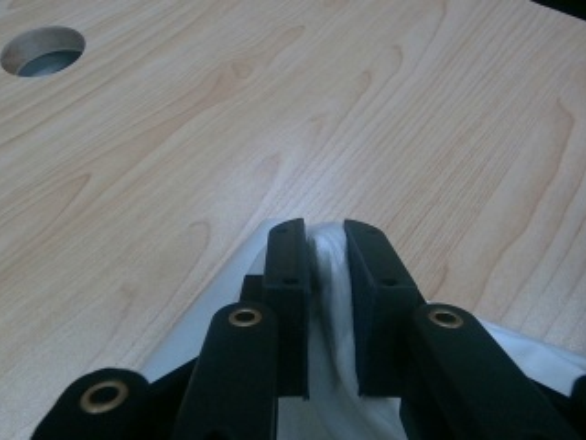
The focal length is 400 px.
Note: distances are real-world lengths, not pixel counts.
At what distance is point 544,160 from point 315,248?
16.4cm

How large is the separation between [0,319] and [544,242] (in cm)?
22.8

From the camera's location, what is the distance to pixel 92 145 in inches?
7.85

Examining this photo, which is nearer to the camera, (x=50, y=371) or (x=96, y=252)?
(x=50, y=371)

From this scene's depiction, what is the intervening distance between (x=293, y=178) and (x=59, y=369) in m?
0.12

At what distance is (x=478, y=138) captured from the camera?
209mm

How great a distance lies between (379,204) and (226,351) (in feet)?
0.45

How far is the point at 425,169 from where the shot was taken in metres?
0.20

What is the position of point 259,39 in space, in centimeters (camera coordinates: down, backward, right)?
(-11.4, -24.9, -2.1)

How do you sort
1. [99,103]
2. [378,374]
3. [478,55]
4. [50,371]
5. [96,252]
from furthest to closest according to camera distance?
[478,55], [99,103], [96,252], [50,371], [378,374]

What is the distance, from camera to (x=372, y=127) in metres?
0.21

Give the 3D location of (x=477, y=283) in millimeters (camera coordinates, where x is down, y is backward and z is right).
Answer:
(26, -165, 76)

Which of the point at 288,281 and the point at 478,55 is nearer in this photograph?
the point at 288,281

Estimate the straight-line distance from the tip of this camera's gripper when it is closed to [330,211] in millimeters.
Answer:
70

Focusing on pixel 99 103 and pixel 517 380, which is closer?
pixel 517 380

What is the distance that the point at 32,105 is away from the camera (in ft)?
0.70

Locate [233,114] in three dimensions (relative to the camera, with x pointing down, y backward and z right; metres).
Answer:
(-0.057, -0.213, -0.032)

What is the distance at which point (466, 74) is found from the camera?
0.774 feet

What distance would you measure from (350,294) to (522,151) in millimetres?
163

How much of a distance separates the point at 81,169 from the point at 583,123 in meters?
0.26

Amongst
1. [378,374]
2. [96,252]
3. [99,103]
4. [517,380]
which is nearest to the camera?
[517,380]

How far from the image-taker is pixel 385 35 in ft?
0.83

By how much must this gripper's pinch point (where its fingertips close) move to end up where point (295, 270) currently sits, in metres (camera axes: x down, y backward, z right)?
(0.003, 0.032, -0.006)

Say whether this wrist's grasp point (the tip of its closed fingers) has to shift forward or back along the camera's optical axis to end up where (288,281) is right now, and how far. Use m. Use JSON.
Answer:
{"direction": "back", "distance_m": 0.036}

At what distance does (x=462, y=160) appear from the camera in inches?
7.90

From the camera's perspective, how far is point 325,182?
0.627 ft

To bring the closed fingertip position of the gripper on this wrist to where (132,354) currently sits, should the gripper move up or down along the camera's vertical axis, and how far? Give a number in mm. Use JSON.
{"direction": "down", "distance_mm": 42}
